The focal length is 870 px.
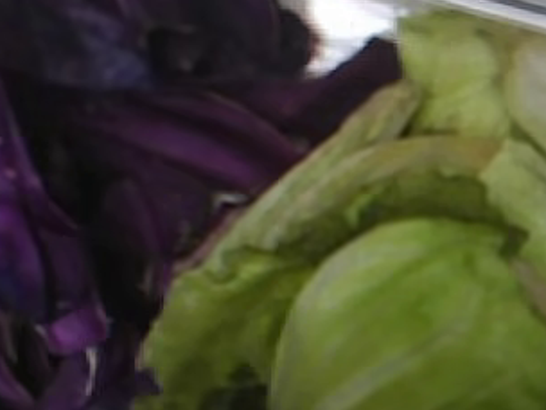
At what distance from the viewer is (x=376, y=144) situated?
130 millimetres

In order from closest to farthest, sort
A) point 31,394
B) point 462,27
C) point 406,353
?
point 406,353 < point 462,27 < point 31,394

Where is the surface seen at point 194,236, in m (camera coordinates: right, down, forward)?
(-0.013, 0.005, 0.146)

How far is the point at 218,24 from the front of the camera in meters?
0.135

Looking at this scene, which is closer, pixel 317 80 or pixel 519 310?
pixel 519 310

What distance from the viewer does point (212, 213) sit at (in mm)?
147

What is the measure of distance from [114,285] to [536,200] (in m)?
0.068

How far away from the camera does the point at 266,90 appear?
0.137m

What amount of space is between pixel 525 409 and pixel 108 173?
75 mm

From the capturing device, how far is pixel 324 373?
4.40 inches

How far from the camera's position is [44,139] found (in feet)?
0.452

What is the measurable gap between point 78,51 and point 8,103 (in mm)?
12

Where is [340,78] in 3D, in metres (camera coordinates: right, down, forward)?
(0.010, -0.019, 0.134)

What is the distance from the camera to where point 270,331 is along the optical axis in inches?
4.90

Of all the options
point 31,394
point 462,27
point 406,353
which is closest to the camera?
point 406,353

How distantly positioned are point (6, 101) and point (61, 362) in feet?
0.143

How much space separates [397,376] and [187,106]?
0.180 feet

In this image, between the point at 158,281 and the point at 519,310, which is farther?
the point at 158,281

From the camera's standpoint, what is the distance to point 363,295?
0.112 m

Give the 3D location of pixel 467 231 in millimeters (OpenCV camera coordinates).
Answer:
(26, 3, 117)

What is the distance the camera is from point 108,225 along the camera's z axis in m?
0.144
